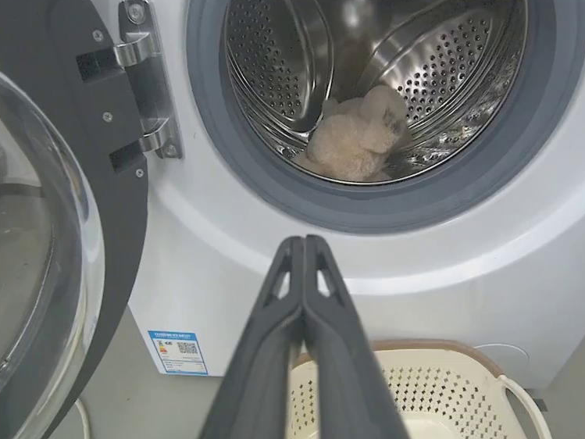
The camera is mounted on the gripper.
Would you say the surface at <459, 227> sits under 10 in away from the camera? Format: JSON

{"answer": false}

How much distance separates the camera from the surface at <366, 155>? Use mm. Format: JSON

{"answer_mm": 517}

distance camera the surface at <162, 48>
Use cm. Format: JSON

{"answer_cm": 33.3}

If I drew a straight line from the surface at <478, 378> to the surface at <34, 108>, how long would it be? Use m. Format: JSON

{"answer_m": 0.533}

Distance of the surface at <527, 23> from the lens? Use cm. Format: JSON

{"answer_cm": 31.9}

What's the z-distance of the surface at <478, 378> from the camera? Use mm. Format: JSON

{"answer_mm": 477}

